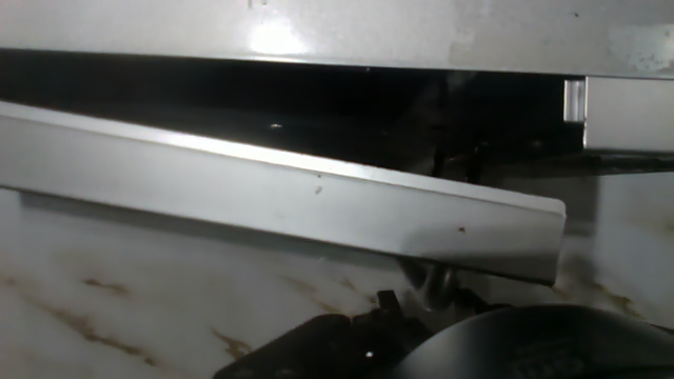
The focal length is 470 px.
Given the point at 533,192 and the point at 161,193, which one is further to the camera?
the point at 533,192

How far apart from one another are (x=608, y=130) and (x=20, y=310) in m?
0.481

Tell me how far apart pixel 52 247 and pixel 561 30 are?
44.0cm

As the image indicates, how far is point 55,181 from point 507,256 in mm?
149

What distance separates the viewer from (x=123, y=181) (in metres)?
0.156

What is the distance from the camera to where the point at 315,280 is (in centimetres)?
42.4

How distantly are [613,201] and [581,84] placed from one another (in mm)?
312

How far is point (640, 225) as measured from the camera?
1.376 feet

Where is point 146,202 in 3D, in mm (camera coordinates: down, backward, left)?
(4, -156, 64)

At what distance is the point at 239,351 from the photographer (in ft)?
1.397

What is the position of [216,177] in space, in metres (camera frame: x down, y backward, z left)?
(-0.005, -0.155, 0.041)

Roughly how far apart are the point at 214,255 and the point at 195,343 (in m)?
0.081

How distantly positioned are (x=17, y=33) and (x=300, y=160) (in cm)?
10.2

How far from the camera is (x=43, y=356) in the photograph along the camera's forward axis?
428 mm

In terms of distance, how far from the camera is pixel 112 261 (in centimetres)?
42.6

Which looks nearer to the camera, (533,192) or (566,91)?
(566,91)

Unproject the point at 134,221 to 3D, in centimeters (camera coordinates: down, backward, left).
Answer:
(2.7, -42.5, 18.6)

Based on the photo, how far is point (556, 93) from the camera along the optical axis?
162 millimetres

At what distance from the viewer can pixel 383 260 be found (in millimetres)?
423

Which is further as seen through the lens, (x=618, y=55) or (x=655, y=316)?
(x=655, y=316)

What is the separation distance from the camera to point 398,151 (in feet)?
1.334
